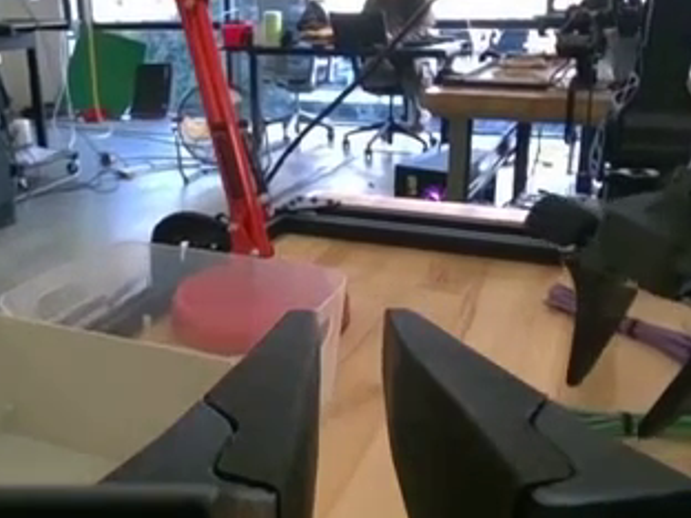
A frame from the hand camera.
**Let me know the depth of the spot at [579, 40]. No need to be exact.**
1.9 metres.

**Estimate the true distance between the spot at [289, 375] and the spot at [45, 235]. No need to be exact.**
3.6 metres or so.

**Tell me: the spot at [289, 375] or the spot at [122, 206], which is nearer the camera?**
The spot at [289, 375], it seems.

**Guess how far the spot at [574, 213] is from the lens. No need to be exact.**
The depth is 0.4 metres.

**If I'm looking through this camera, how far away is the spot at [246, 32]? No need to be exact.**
4.2 metres from the camera.

